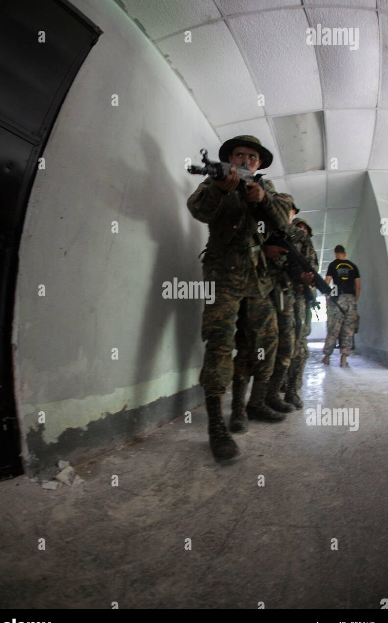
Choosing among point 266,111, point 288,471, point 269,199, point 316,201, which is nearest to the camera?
point 288,471

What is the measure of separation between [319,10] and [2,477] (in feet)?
10.1

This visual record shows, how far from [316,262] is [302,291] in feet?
1.30

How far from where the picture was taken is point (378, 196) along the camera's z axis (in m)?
4.14

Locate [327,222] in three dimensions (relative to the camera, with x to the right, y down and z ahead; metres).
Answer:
(2.44, -1.63, 5.80)

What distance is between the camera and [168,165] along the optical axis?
2095 millimetres

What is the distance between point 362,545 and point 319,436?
824 mm

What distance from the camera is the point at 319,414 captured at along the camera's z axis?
2051 mm

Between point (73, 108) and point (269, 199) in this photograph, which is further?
point (269, 199)

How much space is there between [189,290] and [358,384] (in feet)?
6.26

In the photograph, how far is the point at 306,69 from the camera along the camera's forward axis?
8.19 feet

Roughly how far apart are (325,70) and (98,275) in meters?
2.51

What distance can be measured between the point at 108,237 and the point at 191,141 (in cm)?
140

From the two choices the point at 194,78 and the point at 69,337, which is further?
the point at 194,78

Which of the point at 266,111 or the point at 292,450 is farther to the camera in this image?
the point at 266,111

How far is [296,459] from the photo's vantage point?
1.38 meters

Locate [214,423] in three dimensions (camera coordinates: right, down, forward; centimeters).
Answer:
(10, 53, 150)

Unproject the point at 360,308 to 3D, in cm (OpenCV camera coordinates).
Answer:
(290, -6, 552)

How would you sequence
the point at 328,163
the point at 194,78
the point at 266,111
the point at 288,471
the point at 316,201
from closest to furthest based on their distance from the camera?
1. the point at 288,471
2. the point at 194,78
3. the point at 266,111
4. the point at 328,163
5. the point at 316,201

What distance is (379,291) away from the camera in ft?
14.4

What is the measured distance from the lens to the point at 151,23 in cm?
191

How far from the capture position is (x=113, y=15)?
1.68 meters

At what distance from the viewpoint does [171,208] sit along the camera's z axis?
211 centimetres
